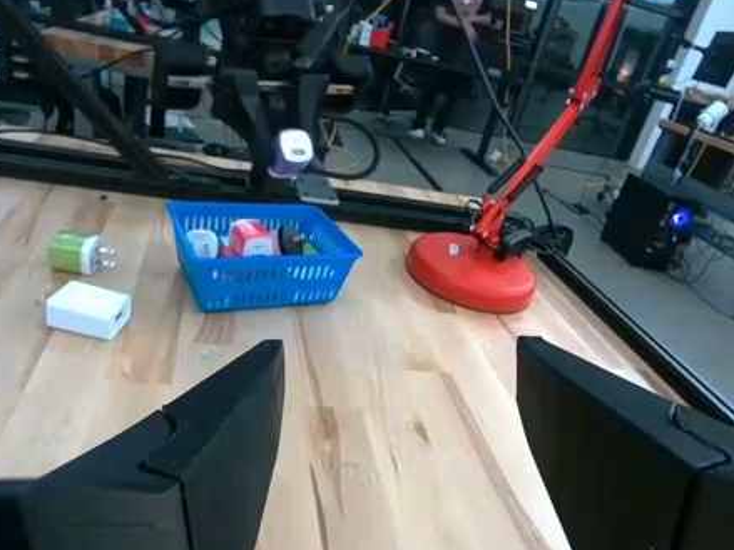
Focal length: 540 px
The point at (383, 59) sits 396.5 centimeters from the camera.
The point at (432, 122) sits 476.6 centimeters from the camera.
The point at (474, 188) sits 375.2 centimeters from the camera.
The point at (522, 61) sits 475.4 centimeters from the camera.
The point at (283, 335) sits 44.9 centimeters from the camera.
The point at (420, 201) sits 77.9 centimeters from the camera.
